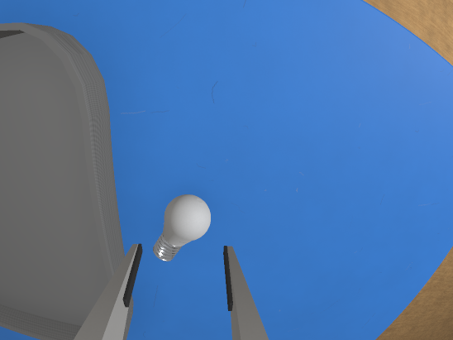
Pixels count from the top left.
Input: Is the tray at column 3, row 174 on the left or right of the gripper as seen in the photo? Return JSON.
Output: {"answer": "left"}
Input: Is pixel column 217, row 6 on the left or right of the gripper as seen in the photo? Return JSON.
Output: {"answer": "right"}
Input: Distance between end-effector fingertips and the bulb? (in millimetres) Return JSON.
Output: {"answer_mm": 21}
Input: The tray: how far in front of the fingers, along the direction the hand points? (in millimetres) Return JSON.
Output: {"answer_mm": 50}
